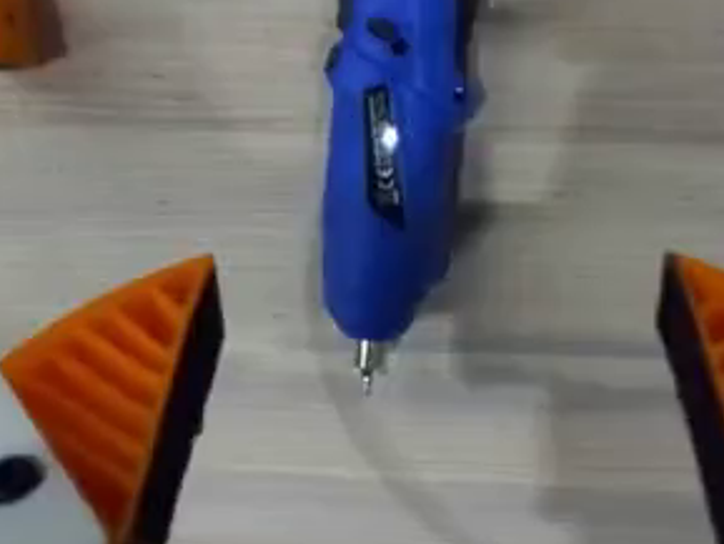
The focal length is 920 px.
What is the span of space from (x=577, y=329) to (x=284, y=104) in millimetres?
151

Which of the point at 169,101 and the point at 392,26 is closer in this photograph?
the point at 392,26

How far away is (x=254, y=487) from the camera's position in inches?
15.94

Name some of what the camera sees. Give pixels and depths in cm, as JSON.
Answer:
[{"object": "screwdriver", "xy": [402, 48], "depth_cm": 32.3}]

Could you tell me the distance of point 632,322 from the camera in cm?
37.2

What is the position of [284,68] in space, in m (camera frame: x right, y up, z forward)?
(-0.031, 0.082, 0.368)

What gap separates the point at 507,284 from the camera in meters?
0.38

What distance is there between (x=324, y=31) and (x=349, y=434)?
0.553 ft

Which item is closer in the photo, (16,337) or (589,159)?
(589,159)

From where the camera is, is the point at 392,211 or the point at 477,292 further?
the point at 477,292

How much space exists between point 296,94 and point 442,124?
69 mm

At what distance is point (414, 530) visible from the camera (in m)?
0.40

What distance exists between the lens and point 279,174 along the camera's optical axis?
0.38 m

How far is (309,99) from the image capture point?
0.37 metres

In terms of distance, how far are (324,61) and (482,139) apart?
7.0cm

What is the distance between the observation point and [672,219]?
0.36m

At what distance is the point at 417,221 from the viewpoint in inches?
13.11

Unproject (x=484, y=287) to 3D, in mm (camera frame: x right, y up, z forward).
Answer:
(51, -6, 376)
